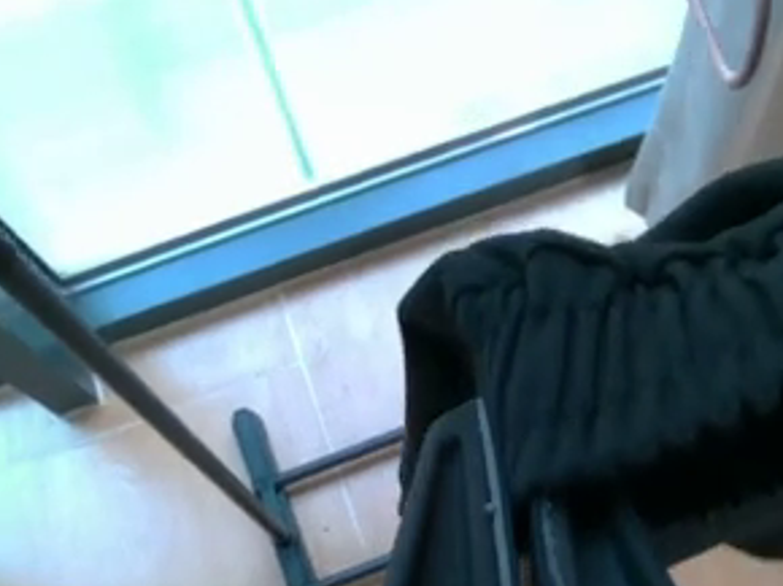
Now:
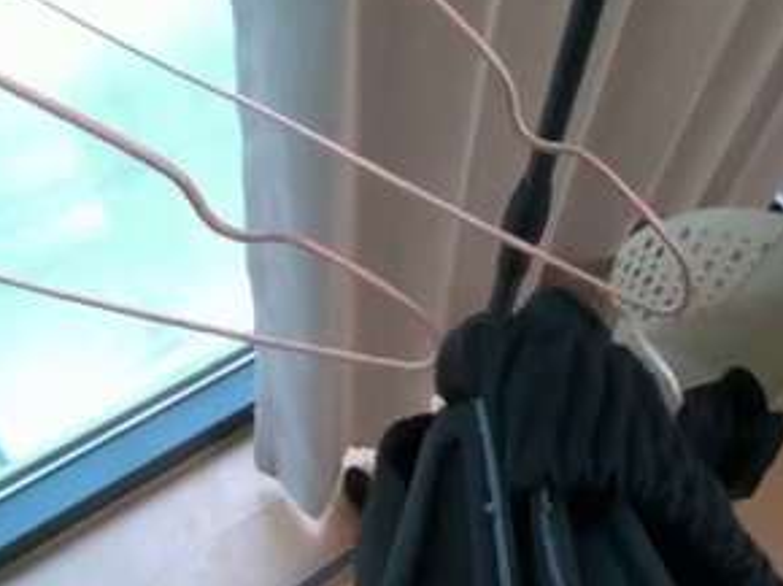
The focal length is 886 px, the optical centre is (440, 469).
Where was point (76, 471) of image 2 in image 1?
[447, 172]
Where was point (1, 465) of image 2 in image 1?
[381, 150]
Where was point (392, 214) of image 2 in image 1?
out of view
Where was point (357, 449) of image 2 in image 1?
hidden
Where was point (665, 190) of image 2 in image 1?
out of view
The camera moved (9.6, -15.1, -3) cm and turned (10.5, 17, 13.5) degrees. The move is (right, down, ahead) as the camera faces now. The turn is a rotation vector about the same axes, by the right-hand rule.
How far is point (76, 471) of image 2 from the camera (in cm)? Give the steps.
Match in image 1: (447, 172)
Lens distortion: small
Corrected for the turn = (447, 172) rotated by (-10.5, -17, -13.5) degrees = (131, 371)
Shift in y = 371 - 471 = -100 px
Pixels from centre = 371 - 469 = -98 px
Depth = (focal length * move down - pixels from centre * move ahead) / shift = (886 * (-15.1) - (-98) * (-3)) / (-100) = (-13378.6 - 294) / (-100) = -13672.6 / (-100) = 136.7 cm
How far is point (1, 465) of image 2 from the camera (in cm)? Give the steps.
Match in image 1: (381, 150)
Lens distortion: small
Corrected for the turn = (381, 150) rotated by (-10.5, -17, -13.5) degrees = (56, 361)
Shift in y = 361 - 465 = -104 px
Pixels from centre = 361 - 469 = -108 px
Depth = (focal length * move down - pixels from centre * move ahead) / shift = (886 * (-15.1) - (-108) * (-3)) / (-104) = (-13378.6 - 324) / (-104) = -13702.6 / (-104) = 131.8 cm
